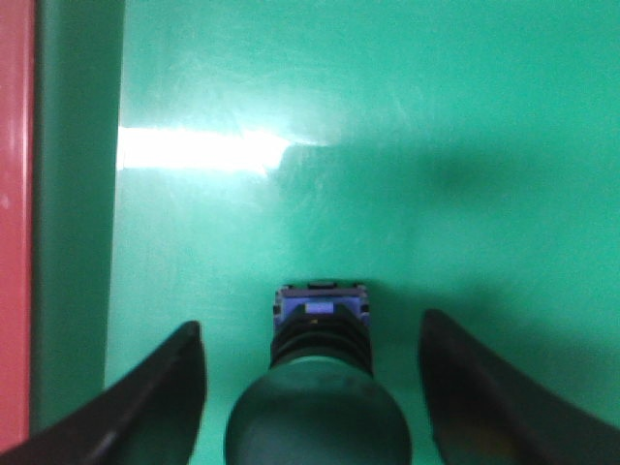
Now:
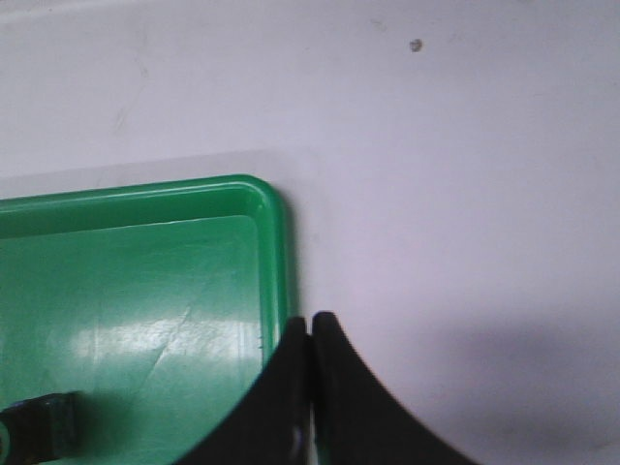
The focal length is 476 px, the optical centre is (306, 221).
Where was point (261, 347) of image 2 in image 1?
out of view
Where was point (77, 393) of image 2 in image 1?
[370, 288]
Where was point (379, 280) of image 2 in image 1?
out of view
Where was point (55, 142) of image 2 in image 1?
out of view
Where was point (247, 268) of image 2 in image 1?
out of view
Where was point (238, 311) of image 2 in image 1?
out of view
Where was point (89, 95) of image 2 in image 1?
out of view
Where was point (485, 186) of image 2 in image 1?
out of view
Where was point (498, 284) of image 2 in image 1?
out of view
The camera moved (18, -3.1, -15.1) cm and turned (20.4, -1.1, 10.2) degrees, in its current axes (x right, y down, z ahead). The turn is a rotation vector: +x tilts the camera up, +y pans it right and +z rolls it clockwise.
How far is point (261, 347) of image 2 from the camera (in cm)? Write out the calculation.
In image 1: out of view, so can't triangulate
Depth by eye ≈ 30.1 cm
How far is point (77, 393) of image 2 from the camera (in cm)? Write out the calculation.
In image 1: (370, 288)
Lens distortion: small
Without the rotation = (370, 288) rotated by (-20.4, 1.1, -10.2) degrees = (416, 462)
Parallax in x = 416 - 77 = 339 px
Pixels from centre = 416 - 306 = 110 px
Depth = (focal length × move right - pixels from centre × move ahead) / parallax = (476 × 18 - 110 × (-15.1)) / 339 = (8568 - (-1661)) / 339 = 10229 / 339 = 30.2 cm
